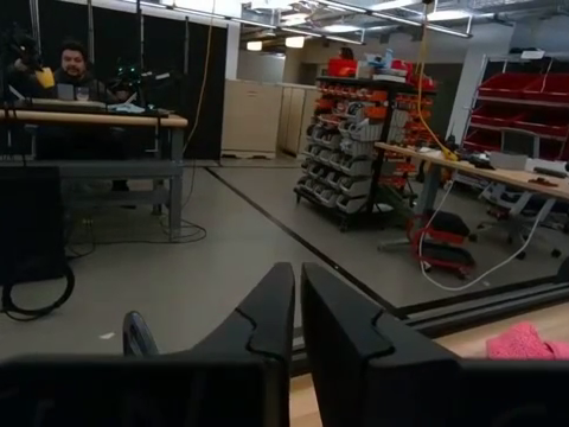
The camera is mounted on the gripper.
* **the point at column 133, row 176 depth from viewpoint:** 2.55 m
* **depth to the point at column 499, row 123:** 4.16 m
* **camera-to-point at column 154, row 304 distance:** 2.05 m
